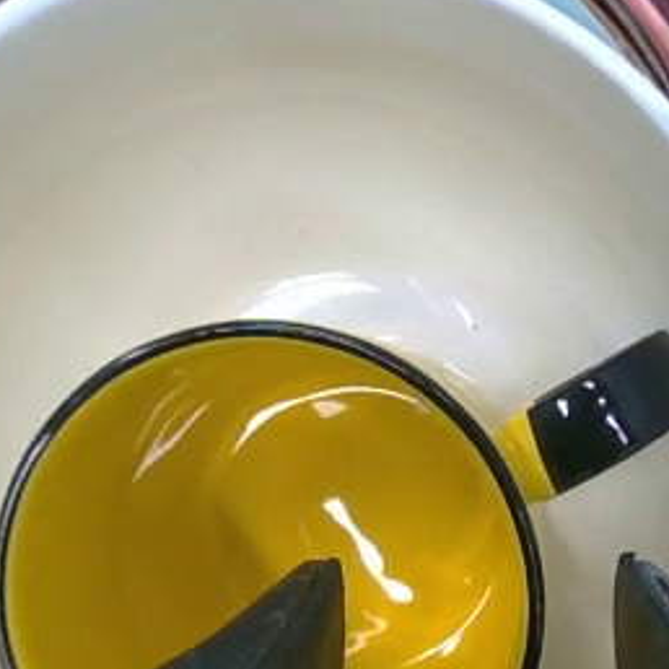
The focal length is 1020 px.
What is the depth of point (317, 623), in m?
0.12
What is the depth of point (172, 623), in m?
0.20
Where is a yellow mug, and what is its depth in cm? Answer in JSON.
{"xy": [237, 452], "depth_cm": 20.0}
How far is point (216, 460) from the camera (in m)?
0.20
